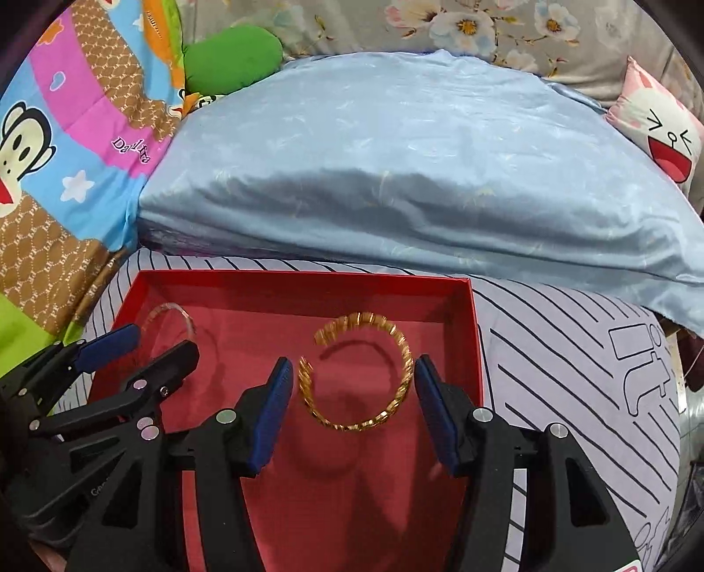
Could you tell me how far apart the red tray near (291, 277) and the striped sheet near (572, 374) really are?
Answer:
20.1 cm
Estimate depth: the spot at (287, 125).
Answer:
31.8 cm
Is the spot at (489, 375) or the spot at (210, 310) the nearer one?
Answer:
The spot at (489, 375)
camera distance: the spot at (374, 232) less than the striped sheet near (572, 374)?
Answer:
No
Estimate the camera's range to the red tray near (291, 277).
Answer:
15.7 cm
